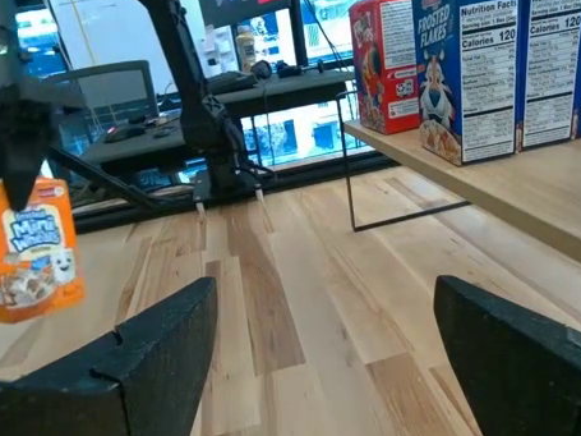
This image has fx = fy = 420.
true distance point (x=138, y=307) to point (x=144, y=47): 282 cm
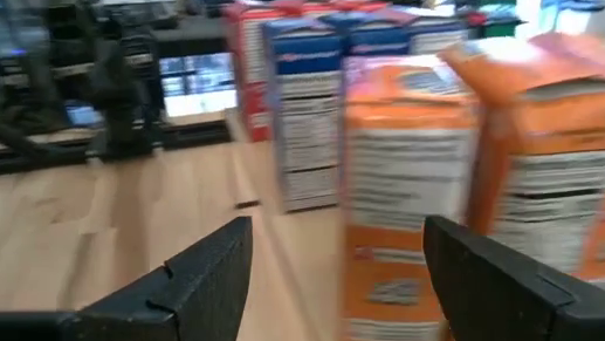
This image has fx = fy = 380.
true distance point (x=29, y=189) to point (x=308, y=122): 57 cm
